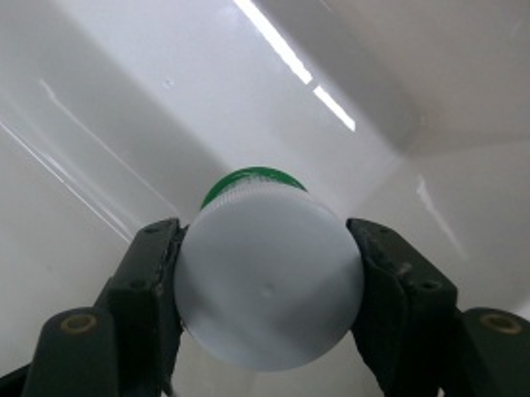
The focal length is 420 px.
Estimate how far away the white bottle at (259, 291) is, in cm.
9.0
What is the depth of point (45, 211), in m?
0.199
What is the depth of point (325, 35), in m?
0.190
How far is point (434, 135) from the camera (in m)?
0.189
